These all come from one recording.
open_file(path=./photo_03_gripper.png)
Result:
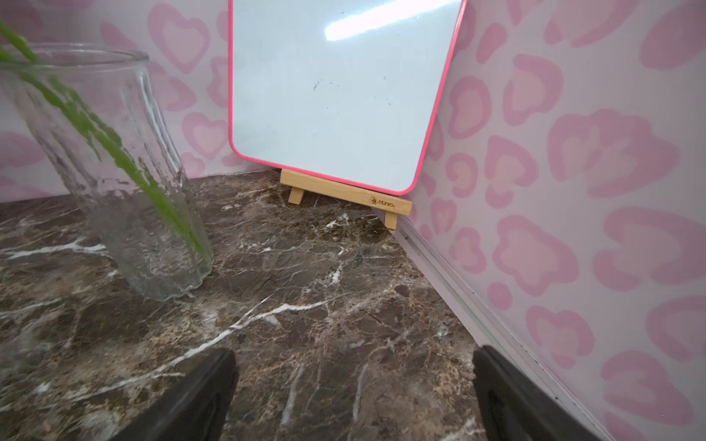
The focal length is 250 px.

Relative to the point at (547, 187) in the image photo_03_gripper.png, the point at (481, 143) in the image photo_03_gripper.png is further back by 6 cm.
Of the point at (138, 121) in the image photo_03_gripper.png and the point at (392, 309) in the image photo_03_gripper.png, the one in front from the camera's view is the point at (138, 121) in the image photo_03_gripper.png.
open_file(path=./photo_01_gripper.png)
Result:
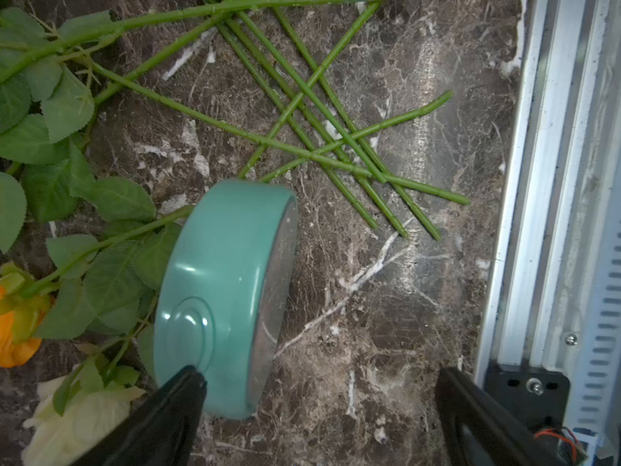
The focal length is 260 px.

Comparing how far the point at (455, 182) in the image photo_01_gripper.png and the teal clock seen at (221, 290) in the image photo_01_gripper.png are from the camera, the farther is the point at (455, 182) in the image photo_01_gripper.png.
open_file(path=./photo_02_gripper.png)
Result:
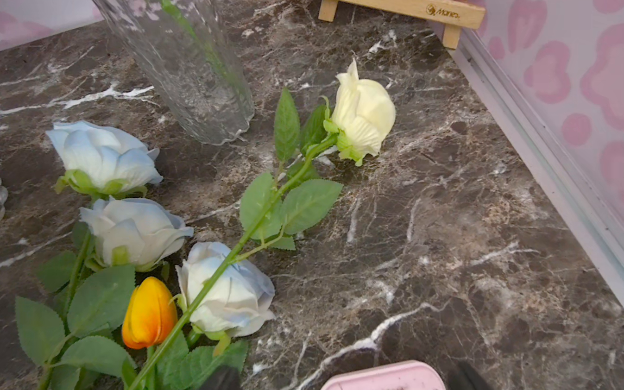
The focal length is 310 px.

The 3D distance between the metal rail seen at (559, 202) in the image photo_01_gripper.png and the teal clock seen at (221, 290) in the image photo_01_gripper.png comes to 27 cm.
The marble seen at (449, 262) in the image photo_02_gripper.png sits 26 cm from the camera.
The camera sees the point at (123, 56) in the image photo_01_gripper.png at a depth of 21 cm.
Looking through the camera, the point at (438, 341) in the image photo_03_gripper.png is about 24 cm away.
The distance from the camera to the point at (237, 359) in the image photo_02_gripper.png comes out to 24 cm.
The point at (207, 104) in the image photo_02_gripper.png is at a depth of 29 cm.
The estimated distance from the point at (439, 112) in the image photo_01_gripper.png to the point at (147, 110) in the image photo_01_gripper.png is 24 cm.
